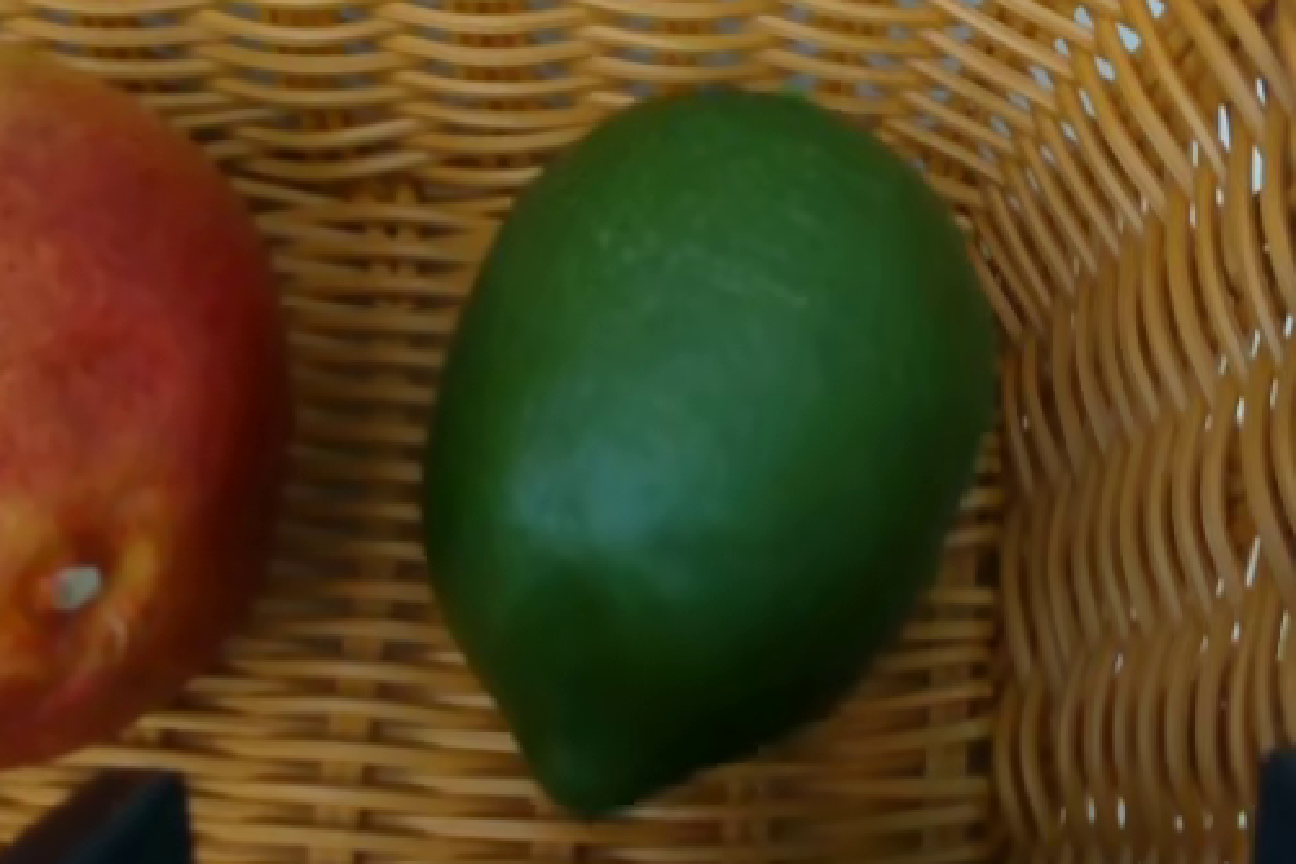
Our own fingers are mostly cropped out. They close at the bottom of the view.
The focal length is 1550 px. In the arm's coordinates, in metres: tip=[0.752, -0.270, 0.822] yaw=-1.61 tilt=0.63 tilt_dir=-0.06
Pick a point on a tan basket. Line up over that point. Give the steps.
Tan basket: pixel (1149, 81)
Where the gripper would land: (702, 836)
Offset right in the picture ≈ 0.050 m
Offset up in the picture ≈ 0.081 m
Picture right, in the arm's axes = (cos(yaw), sin(yaw)) = (cos(-1.61), sin(-1.61)) = (-0.039, -0.999)
Picture up, in the arm's axes = (-sin(yaw), cos(yaw)) = (0.999, -0.039)
Move = offset right × picture right + offset up × picture up = 0.050 × (-0.039, -0.999) + 0.081 × (0.999, -0.039) = (0.079, -0.053) m
Target = tip + move = (0.752, -0.270) + (0.079, -0.053) = (0.831, -0.323) m
Length of the move = √(0.079² + (-0.053)²) = 0.095 m
Lined up already (within 0.02 m)? 0.095 ≥ 0.02, so no
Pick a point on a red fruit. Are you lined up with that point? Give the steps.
Red fruit: pixel (68, 394)
Where the gripper would land: (702, 836)
Offset right in the picture ≈ -0.057 m
Offset up in the picture ≈ 0.038 m
Picture right, in the arm's axes = (cos(yaw), sin(yaw)) = (cos(-1.61), sin(-1.61)) = (-0.039, -0.999)
Picture up, in the arm's axes = (-sin(yaw), cos(yaw)) = (0.999, -0.039)
Move = offset right × picture right + offset up × picture up = -0.057 × (-0.039, -0.999) + 0.038 × (0.999, -0.039) = (0.040, 0.055) m
Target = tip + move = (0.752, -0.270) + (0.040, 0.055) = (0.792, -0.215) m
Length of the move = √(0.040² + 0.055²) = 0.068 m
Lined up (within 0.02 m)? 0.068 ≥ 0.02, so no
